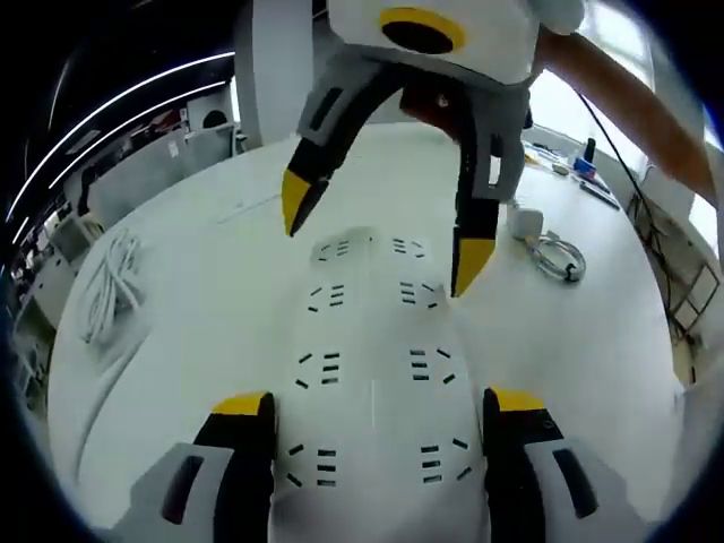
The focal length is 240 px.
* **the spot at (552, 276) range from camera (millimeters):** 183
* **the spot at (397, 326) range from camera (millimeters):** 116
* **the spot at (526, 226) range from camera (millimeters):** 213
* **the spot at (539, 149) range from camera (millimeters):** 882
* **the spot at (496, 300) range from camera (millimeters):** 166
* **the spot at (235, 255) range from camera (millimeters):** 216
